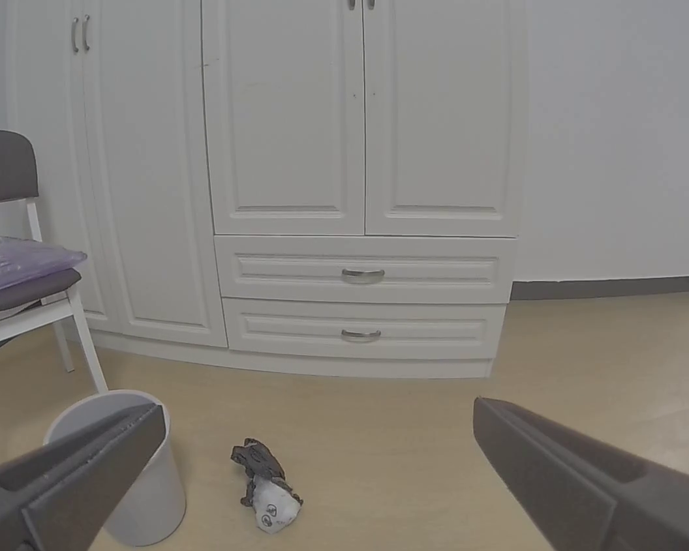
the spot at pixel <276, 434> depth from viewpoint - 800 mm
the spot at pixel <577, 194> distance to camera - 1311 mm
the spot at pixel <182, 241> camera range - 869 mm
